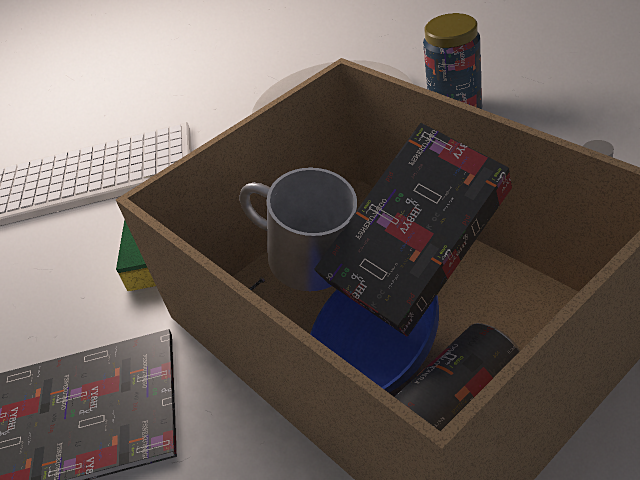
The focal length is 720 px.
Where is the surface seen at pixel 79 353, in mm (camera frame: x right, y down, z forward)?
(-255, 120, 766)

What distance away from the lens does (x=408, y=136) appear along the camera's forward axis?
78.3 cm

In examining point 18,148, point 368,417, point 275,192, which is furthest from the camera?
point 18,148

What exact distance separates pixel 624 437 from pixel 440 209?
243 mm

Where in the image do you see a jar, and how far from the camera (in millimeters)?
(454, 58), 894 millimeters

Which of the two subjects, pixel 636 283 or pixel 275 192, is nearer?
pixel 636 283

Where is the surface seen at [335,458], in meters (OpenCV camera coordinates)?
(0.013, 0.188, 0.622)

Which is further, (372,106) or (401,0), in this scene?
(401,0)

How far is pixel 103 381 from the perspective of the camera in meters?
0.732

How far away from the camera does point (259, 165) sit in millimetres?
779

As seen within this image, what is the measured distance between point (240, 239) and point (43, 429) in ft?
0.912

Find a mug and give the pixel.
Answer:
(301, 211)

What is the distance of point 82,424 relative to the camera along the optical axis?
696mm

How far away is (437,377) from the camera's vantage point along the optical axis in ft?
1.948

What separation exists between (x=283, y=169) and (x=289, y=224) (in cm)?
10.0

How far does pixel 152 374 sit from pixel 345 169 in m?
0.334

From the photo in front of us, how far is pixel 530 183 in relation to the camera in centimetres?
68.1

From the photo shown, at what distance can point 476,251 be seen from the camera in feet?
2.571

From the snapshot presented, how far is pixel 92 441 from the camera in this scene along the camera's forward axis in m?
0.680
